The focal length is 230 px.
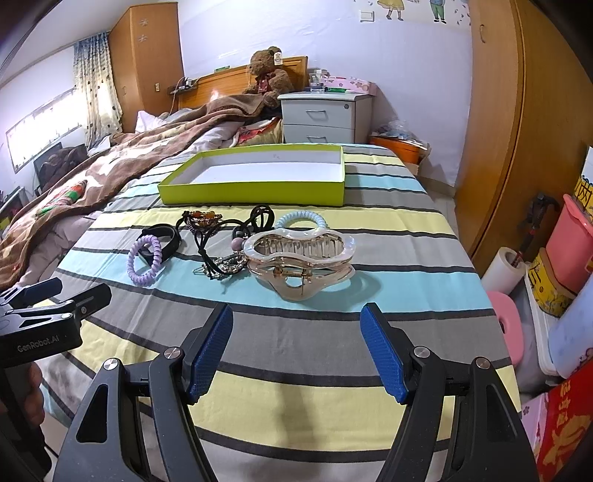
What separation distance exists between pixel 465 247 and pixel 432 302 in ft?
2.673

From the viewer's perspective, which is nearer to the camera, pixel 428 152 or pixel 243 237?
pixel 243 237

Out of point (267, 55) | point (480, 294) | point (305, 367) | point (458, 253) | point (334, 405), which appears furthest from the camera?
point (267, 55)

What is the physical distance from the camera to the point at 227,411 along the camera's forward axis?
11.2 centimetres

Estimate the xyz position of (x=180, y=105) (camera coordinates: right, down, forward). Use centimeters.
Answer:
(-118.3, -148.1, 178.9)

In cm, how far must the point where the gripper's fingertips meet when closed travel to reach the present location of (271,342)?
4.1

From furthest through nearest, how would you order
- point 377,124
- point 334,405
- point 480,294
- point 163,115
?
point 163,115 → point 377,124 → point 480,294 → point 334,405

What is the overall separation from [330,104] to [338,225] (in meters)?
0.933

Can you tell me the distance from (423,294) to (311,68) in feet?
5.284

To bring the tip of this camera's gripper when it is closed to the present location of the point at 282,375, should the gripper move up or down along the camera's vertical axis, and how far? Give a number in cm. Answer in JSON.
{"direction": "down", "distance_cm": 4.6}

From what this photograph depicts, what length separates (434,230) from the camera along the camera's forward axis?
0.231m

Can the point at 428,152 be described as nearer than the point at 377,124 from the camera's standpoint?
Yes

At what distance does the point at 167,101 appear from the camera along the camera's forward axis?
1.670 metres

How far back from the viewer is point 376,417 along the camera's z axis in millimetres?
104

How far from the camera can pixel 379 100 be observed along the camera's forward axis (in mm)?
1129

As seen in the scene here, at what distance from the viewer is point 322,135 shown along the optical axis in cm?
103.3

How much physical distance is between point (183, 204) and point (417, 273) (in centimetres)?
31.8

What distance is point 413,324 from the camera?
0.150m

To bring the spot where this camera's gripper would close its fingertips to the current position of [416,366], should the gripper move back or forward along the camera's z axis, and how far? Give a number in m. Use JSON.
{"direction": "back", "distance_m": 0.063}

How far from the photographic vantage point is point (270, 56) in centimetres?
98.5

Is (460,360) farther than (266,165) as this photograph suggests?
No

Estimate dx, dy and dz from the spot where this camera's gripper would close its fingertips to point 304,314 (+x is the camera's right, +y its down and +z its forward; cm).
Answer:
(0.6, 1.3, 3.9)

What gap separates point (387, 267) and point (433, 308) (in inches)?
2.26

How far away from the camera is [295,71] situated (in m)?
1.163

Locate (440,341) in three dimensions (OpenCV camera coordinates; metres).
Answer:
(0.109, 0.070, 0.136)

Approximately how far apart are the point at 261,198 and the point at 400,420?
27.2 centimetres

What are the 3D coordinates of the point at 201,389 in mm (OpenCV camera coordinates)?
(-34, 50, 66)
